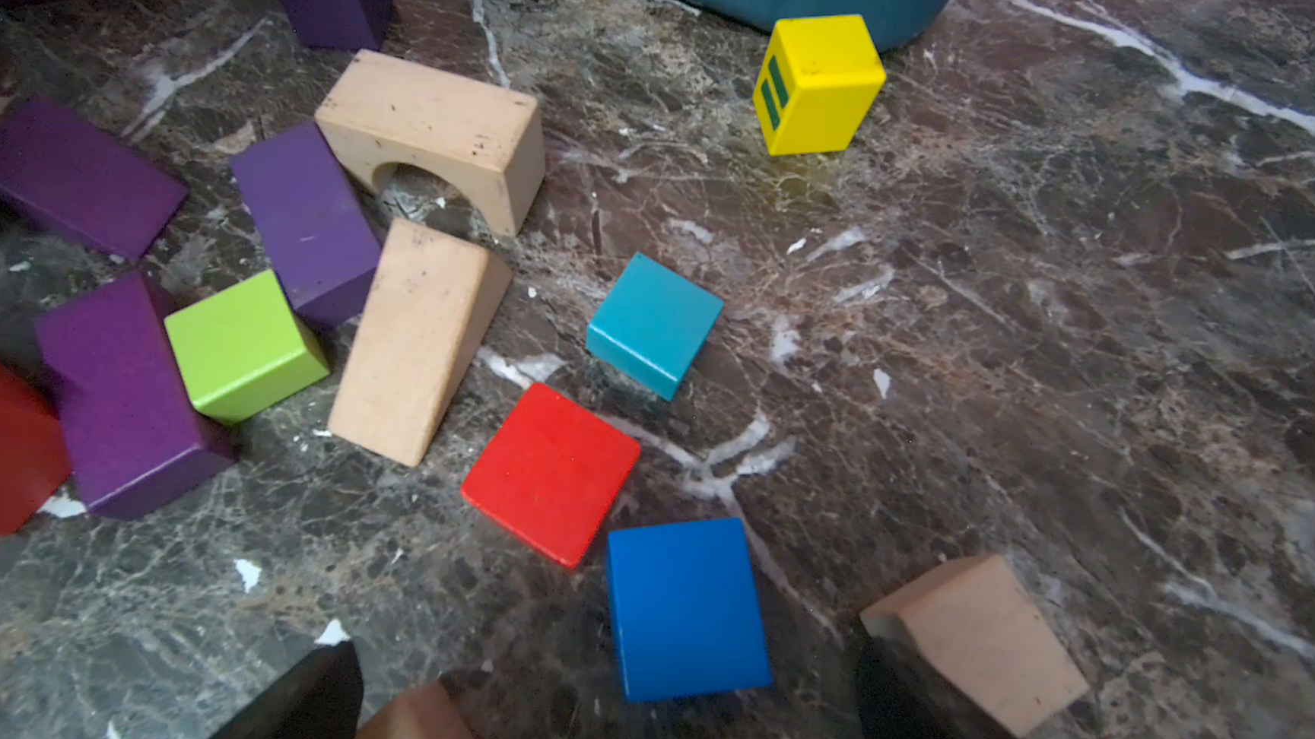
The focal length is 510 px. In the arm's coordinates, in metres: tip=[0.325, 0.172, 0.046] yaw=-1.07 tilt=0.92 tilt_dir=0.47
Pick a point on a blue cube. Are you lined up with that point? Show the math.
Blue cube: pixel (687, 610)
Spot straight below the gripper: (597, 669)
Offset right in the picture ≈ 0.016 m
Offset up in the picture ≈ 0.011 m
Picture right, in the arm's axes = (cos(yaw), sin(yaw)) = (cos(-1.07), sin(-1.07)) = (0.480, -0.877)
Picture up, in the arm's axes = (-sin(yaw), cos(yaw)) = (0.877, 0.480)
Move = offset right * picture right + offset up * picture up = 0.016 * (0.480, -0.877) + 0.011 * (0.877, 0.480) = (0.017, -0.009) m
Goal = tip + move = (0.325, 0.172) + (0.017, -0.009) = (0.342, 0.163) m
Distance to move = sqrt(0.017^2 + (-0.009)^2) = 0.019 m
Lined up (within 0.02 m)? 0.019 < 0.02, so yes
